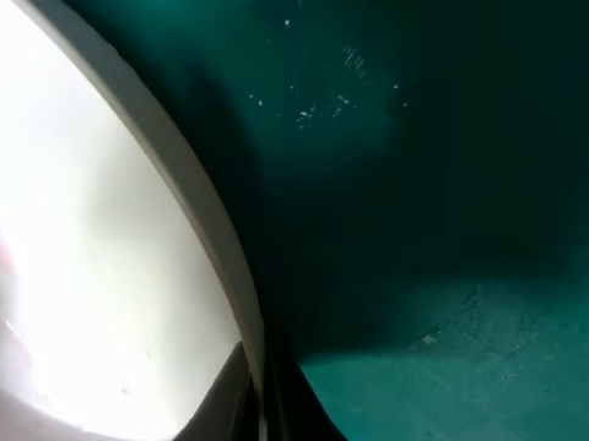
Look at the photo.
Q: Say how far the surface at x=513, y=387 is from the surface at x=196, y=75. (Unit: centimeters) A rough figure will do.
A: About 9 cm.
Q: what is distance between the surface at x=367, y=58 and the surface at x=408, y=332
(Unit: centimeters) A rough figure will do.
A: About 6 cm.
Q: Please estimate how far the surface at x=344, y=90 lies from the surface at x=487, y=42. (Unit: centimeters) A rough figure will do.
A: About 2 cm.
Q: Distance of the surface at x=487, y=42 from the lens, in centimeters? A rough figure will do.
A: About 6 cm.
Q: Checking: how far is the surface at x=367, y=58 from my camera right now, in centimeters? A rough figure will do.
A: About 6 cm.
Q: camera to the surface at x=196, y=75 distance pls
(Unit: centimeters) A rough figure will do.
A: About 7 cm.
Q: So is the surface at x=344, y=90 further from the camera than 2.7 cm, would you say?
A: Yes.
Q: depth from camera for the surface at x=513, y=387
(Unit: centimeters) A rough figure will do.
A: About 8 cm.
